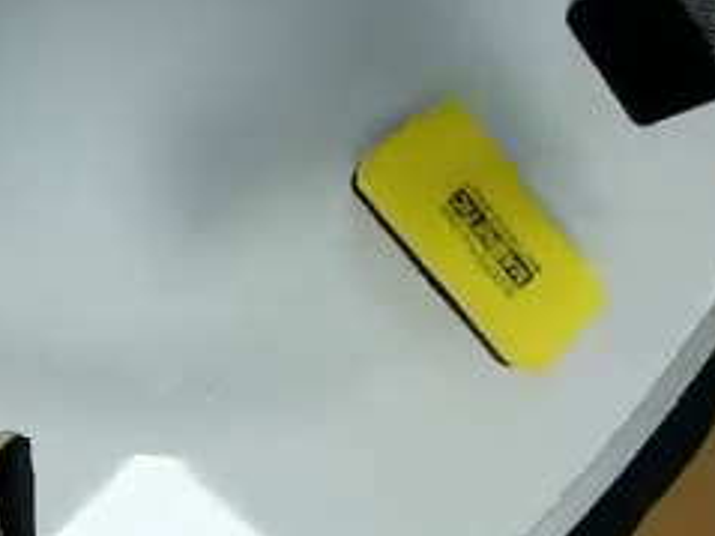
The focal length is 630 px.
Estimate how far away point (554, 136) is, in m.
0.282
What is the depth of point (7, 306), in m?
0.214
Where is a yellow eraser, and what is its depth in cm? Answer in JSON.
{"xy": [444, 190], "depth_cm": 23.6}
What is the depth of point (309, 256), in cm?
24.7
